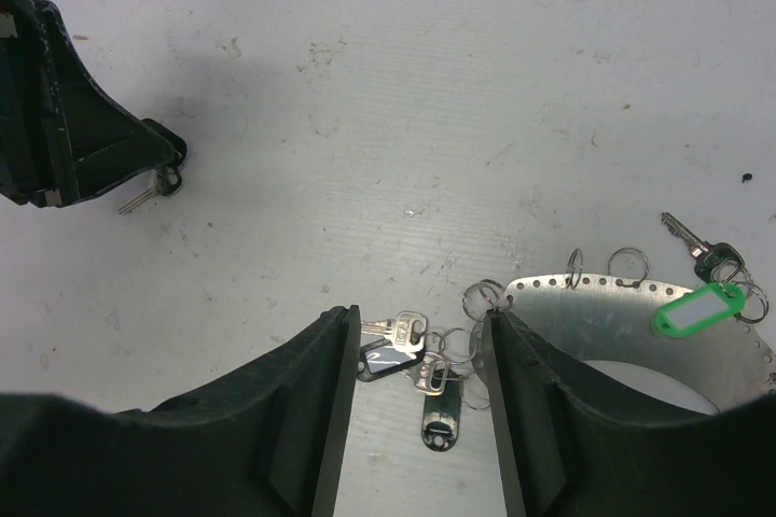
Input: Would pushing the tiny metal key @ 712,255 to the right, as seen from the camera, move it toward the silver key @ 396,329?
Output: no
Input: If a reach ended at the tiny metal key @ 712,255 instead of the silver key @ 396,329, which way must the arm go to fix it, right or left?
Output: left
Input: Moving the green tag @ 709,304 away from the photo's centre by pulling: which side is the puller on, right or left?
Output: right
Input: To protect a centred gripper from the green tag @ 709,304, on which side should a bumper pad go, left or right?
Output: right
